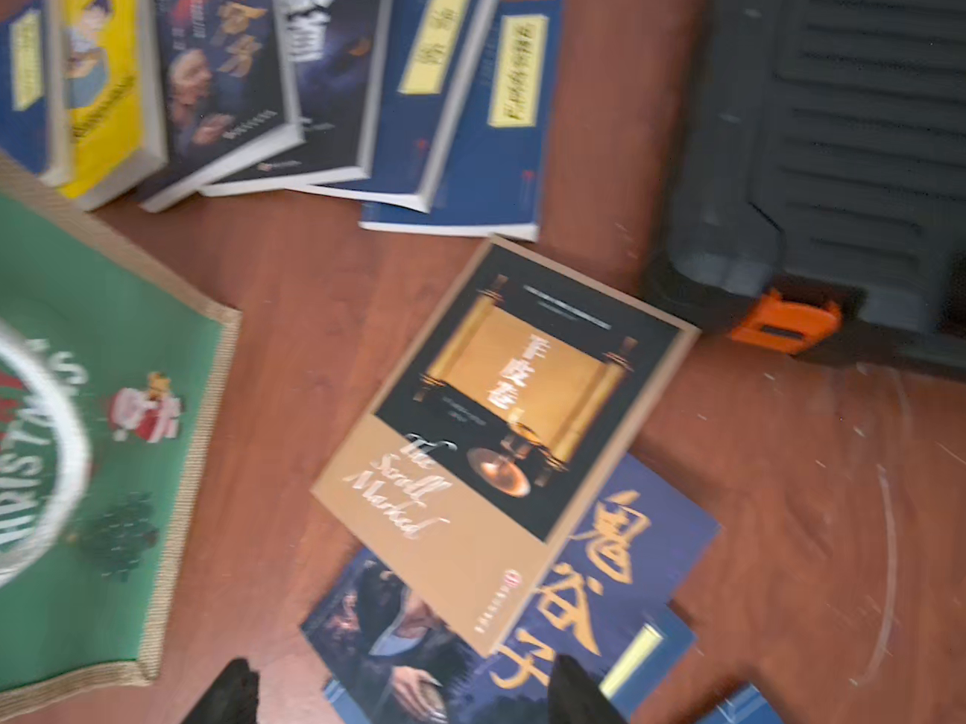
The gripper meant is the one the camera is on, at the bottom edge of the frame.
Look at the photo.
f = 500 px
Query: After a 10 centimetres push forward along its pointing axis, is the end effector still shy of the canvas bag at 60,272? True or false?
Result: true
Query: Does the canvas bag at 60,272 appear on the left or right relative to the tool tip?
Result: left
